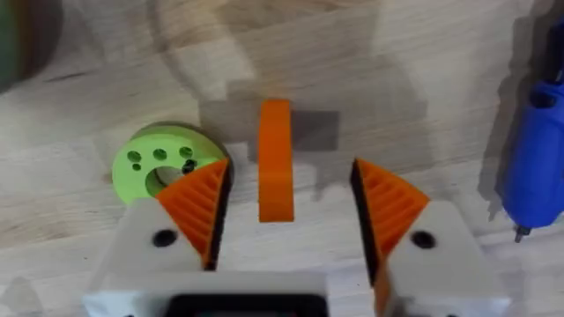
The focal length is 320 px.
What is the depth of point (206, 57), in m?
0.221
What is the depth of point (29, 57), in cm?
21.9
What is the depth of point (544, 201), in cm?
23.2
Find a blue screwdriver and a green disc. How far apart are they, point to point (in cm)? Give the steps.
Blue screwdriver: at (533, 185), depth ≈ 22.9 cm
Green disc: at (165, 145), depth ≈ 23.0 cm
Difference in the image plane ≈ 26.4 cm
Depth difference = 23.0 − 22.9 = 0.1 cm
Straight-line distance = √(difference in the image plane² + depth difference²) = √(26.4² + 0.1²) = 26.4 cm
